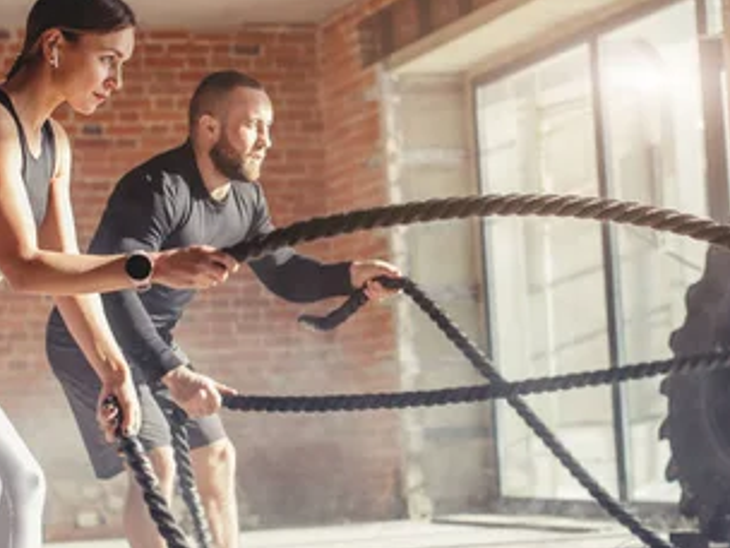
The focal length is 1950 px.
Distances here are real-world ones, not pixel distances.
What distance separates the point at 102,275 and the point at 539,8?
6.71 meters

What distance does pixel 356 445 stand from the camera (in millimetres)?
11702

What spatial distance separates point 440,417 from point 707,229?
8611mm

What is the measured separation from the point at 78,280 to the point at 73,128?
8.47 meters

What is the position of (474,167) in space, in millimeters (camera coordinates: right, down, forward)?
(632, -618, 11273)

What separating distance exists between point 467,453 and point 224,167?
22.0 ft

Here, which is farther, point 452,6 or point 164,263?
point 452,6

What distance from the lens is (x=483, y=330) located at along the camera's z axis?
37.0 ft

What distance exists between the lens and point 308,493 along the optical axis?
460 inches

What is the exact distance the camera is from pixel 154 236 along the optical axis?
4.66 metres

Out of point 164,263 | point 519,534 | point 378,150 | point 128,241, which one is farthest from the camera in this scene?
point 378,150

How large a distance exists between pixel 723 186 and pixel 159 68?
4.90 metres

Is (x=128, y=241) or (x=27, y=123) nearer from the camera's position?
(x=27, y=123)

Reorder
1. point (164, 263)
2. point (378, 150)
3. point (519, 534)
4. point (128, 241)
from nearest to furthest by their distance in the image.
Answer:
point (164, 263) → point (128, 241) → point (519, 534) → point (378, 150)

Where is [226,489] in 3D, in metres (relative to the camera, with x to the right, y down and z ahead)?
(-0.34, 0.53, 4.85)

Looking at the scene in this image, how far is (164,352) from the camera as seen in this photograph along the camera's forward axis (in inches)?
169

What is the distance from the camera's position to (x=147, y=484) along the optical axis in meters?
3.35

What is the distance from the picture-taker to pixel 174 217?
470 cm

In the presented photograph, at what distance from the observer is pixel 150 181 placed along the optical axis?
4.70 metres

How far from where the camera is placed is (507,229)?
1109 cm

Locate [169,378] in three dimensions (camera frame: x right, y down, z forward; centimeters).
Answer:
(-41, 22, 414)

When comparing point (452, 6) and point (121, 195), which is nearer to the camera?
point (121, 195)

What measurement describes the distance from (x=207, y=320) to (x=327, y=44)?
1854 mm
